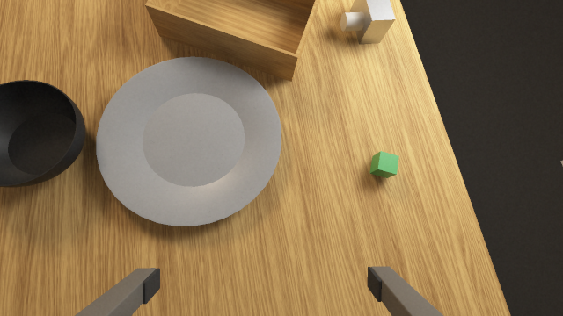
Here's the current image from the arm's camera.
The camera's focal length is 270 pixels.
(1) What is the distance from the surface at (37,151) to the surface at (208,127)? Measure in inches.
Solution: 8.0in.
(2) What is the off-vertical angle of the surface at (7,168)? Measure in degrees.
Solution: 44 deg.
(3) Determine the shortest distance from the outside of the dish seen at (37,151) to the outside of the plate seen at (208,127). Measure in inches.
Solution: 0.4in.
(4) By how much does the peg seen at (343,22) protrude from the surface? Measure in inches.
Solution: 1.1in.
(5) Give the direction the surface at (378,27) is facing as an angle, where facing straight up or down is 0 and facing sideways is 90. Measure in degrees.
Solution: 90 deg.
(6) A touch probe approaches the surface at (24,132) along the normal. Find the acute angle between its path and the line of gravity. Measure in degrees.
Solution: 0 deg.
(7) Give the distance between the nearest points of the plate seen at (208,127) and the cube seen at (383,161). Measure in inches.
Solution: 4.9in.
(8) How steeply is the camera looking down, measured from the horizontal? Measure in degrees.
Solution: 73 deg.
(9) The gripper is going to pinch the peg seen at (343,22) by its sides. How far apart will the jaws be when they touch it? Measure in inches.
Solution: 1.0in.
